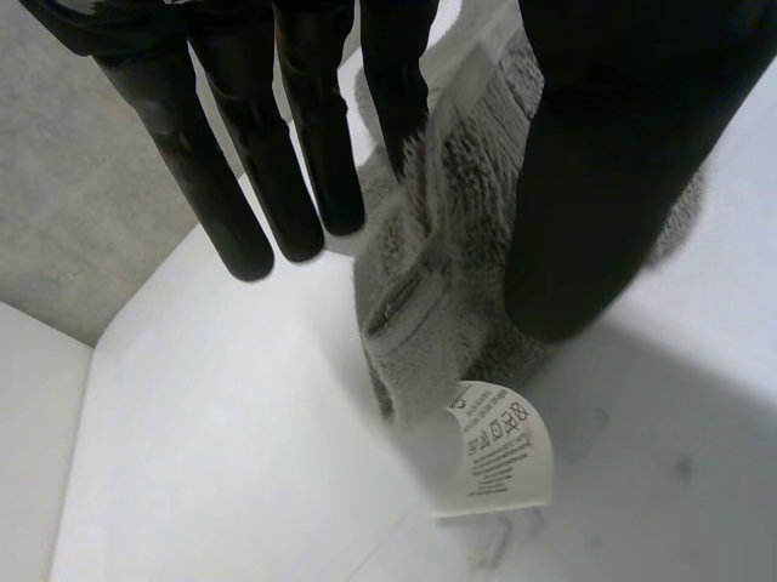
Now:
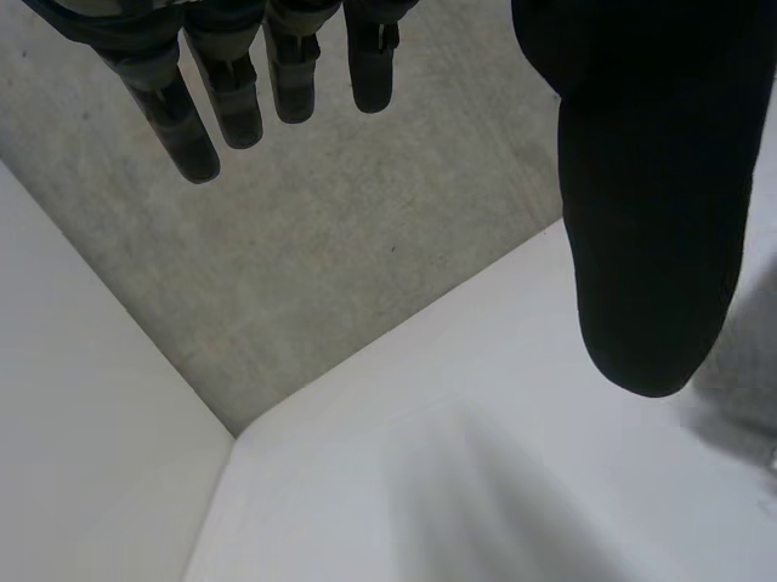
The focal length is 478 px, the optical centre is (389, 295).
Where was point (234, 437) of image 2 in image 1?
[92, 346]
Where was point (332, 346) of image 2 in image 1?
[175, 213]
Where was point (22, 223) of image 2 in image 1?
out of view
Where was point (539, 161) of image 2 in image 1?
out of view
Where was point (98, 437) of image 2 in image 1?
out of view
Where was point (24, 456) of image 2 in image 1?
out of view
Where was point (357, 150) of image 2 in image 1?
out of view
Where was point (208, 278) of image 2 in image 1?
out of view
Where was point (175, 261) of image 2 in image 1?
out of view
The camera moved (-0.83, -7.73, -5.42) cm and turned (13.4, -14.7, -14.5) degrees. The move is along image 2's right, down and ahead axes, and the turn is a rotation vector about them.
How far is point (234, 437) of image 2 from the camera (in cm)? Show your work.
Match in image 1: (92, 346)
Lens distortion: small
Without the rotation = (92, 346) rotated by (-13.4, 14.7, 14.5) degrees = (218, 393)
Shift in y = 393 - 437 = -44 px
Pixels from centre = 393 - 295 = 98 px
Depth = (focal length * move down - pixels from centre * move ahead) / shift = (478 * (-7.73) - 98 * (-5.42)) / (-44) = (-3694.94 - (-531.16)) / (-44) = -3163.78 / (-44) = 71.9 cm
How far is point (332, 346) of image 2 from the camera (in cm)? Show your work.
Match in image 1: (175, 213)
Lens distortion: small
Without the rotation = (175, 213) rotated by (-13.4, 14.7, 14.5) degrees = (323, 295)
Shift in y = 295 - 346 = -51 px
Pixels from centre = 295 - 295 = 0 px
Depth = (focal length * move down - pixels from centre * move ahead) / shift = (478 * (-7.73) - 0 * (-5.42)) / (-51) = (-3694.94 - 0) / (-51) = -3694.94 / (-51) = 72.4 cm
